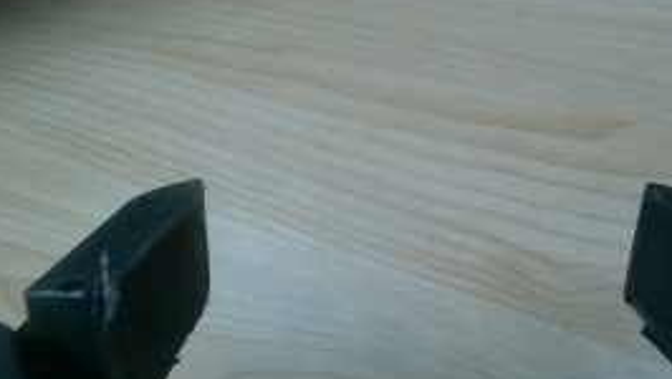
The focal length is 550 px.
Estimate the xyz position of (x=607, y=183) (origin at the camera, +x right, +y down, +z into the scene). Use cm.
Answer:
(8.3, -0.2, 16.3)

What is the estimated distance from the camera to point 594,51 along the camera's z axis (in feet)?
0.69

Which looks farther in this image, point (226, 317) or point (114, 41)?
point (114, 41)

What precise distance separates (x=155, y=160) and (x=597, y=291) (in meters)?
0.14

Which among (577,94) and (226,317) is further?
(577,94)

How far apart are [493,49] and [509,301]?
116 millimetres

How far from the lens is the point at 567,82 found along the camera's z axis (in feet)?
0.65

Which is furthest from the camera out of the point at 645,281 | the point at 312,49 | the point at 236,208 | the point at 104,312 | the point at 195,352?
the point at 312,49

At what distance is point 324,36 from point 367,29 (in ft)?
0.06

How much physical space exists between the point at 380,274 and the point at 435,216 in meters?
0.03

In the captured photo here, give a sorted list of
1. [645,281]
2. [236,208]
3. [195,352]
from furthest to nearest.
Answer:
[236,208] > [195,352] > [645,281]

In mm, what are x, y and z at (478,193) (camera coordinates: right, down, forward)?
(43, 1, 165)

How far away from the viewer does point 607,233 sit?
0.15 m

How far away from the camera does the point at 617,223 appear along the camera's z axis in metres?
0.15

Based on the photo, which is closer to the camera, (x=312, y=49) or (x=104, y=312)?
(x=104, y=312)

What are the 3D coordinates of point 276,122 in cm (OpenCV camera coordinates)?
(-2.1, -2.4, 19.8)

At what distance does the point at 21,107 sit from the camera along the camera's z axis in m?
0.22

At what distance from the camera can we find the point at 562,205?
0.522ft

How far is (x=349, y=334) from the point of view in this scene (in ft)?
0.45

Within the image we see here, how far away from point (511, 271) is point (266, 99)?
111 millimetres

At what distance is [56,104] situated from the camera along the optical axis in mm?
218

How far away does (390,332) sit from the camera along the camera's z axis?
137 millimetres

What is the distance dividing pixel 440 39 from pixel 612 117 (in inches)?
2.99
